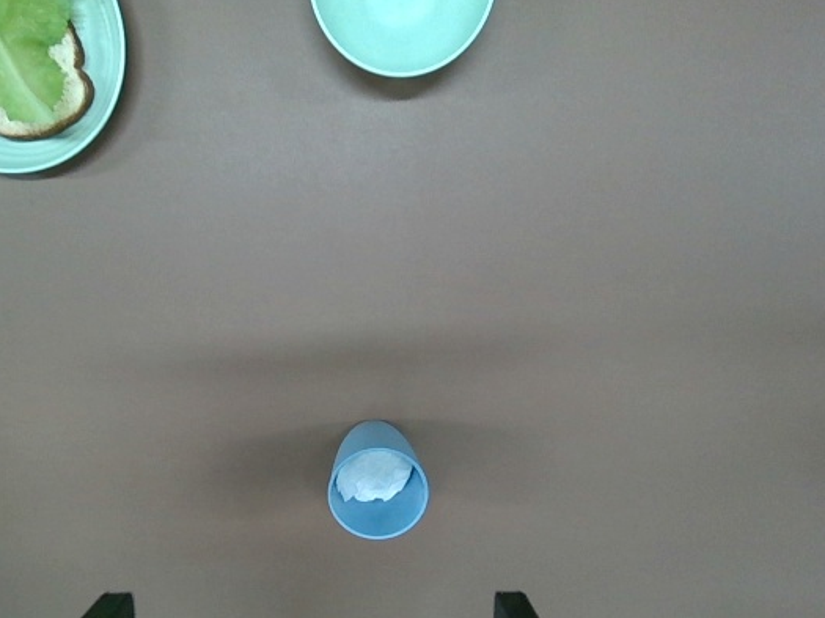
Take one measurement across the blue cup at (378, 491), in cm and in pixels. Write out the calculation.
Actual size ≈ 10.3 cm
Opposite edges: (378, 422), (378, 538)
Size in the image = 538 - 422 = 116 px
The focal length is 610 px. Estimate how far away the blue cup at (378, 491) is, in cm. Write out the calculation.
Distance from the camera = focal length · actual size / size in the image = 610 · 10.3 / 116 = 54.2 cm
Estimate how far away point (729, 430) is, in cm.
57.7
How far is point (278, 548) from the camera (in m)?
0.606
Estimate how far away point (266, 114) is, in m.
0.501
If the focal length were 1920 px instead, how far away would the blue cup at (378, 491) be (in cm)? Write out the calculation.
Distance from the camera = focal length · actual size / size in the image = 1920 · 10.3 / 116 = 170.5 cm
